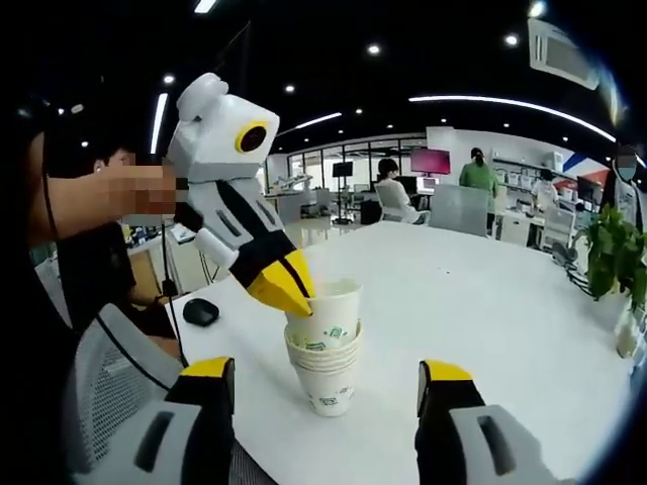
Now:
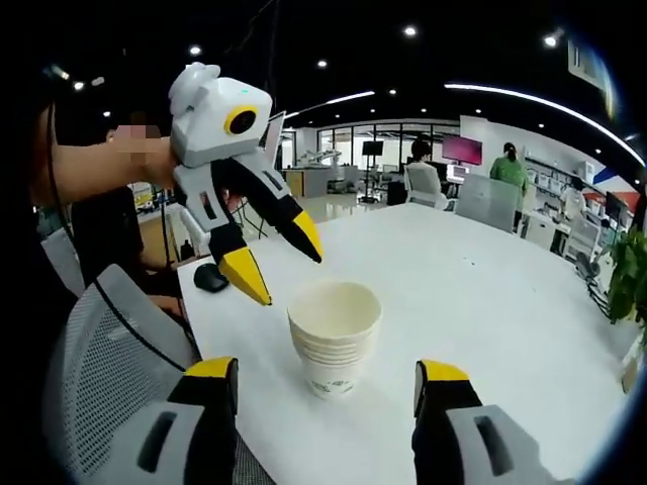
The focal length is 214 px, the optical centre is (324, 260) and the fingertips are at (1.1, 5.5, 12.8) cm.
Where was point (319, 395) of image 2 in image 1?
[319, 408]
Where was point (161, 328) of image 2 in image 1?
[160, 363]
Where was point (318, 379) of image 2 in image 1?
[316, 391]
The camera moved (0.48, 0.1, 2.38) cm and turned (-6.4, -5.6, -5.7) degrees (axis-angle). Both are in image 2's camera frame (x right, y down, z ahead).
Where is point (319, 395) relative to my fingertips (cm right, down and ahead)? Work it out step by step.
In image 1: (319, 408)
Lens distortion: too large to triangulate
Estimated depth ~ 19.6 cm
Right of the camera ~ -0.5 cm
Down from the camera ~ 14.6 cm
Offset = (right, down, depth) - fingertips = (-0.5, 14.6, 19.6) - (1.1, 5.5, 12.8) = (-1.6, 9.1, 6.8) cm
Between the fingers? no
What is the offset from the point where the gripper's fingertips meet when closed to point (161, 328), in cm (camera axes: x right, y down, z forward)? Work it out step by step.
In image 1: (160, 363)
Lens distortion: too large to triangulate
Estimated depth ~ 21.0 cm
Right of the camera ~ -21.7 cm
Down from the camera ~ 9.1 cm
Offset = (right, down, depth) - fingertips = (-21.7, 9.1, 21.0) - (1.1, 5.5, 12.8) = (-22.8, 3.6, 8.2) cm
Between the fingers? no
